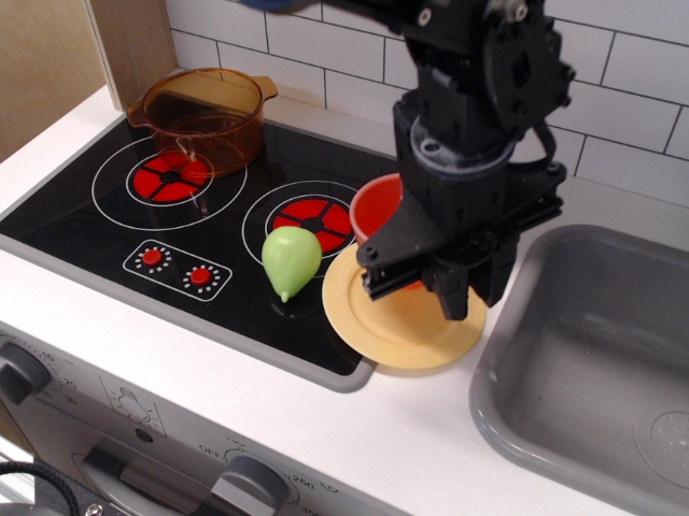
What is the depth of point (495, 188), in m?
0.264
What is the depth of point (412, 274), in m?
0.295
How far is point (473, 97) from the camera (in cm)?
21.6
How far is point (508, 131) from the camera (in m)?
0.226
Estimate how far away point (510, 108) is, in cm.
21.8
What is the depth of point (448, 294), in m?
0.301
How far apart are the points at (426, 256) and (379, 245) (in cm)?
2.4
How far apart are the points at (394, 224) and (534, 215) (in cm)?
6.8
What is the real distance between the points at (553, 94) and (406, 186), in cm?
8.6
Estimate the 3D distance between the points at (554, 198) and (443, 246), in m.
0.062
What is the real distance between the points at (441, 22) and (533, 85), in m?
0.057
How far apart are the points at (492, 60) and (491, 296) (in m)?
0.151
